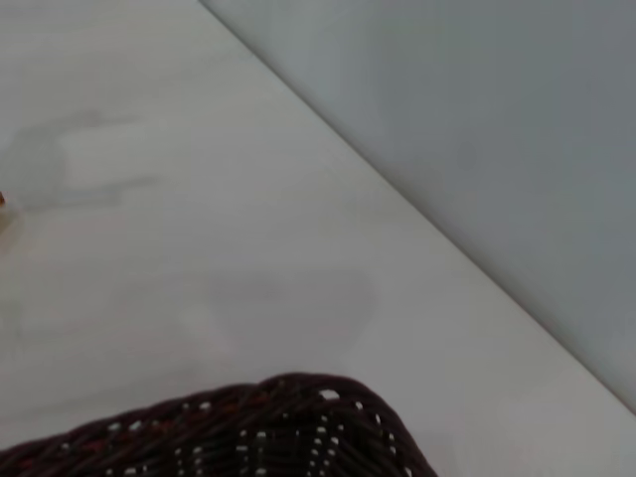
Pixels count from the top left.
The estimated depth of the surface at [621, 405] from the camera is 37.6cm.
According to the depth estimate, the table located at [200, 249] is 42.4cm from the camera.
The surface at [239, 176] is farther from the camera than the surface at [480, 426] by 12.3cm.
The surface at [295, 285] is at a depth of 41.3cm.
